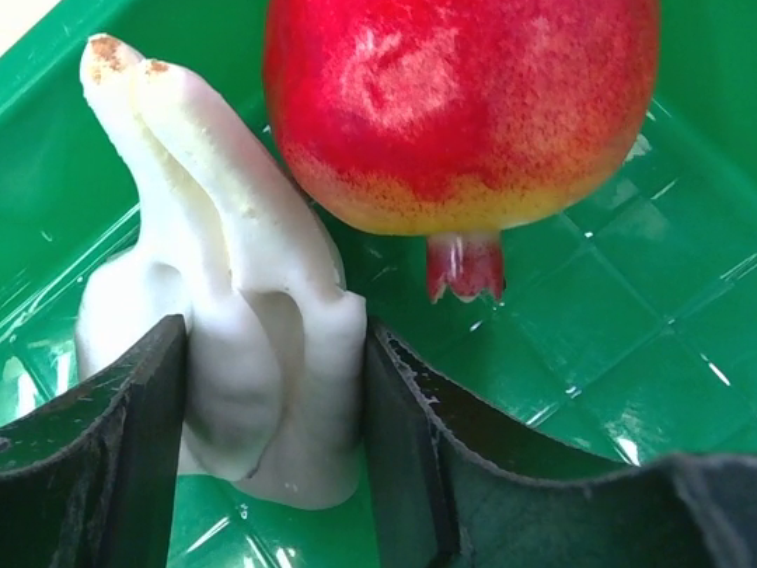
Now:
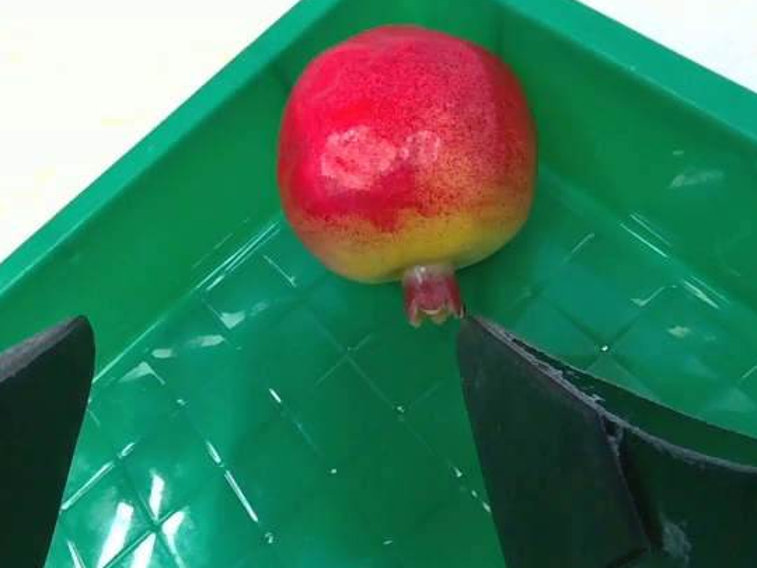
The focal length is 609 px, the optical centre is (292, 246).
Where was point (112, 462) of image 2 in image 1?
hidden
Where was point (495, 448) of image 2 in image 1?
on the gripper
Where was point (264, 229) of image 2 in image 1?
hidden
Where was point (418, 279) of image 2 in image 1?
moved
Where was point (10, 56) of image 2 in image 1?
out of view
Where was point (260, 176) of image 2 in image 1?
hidden
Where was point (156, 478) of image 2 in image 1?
hidden
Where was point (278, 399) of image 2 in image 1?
hidden
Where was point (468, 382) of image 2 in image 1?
on the gripper
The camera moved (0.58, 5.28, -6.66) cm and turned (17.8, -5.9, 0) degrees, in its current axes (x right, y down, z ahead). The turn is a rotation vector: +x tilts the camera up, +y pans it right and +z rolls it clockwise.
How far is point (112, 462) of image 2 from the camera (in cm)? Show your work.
In image 1: hidden, so can't triangulate
Depth by eye ≈ 20.7 cm
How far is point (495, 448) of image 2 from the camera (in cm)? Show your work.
In image 1: it moves with the camera, so can't triangulate
Depth by eye ≈ 12.3 cm
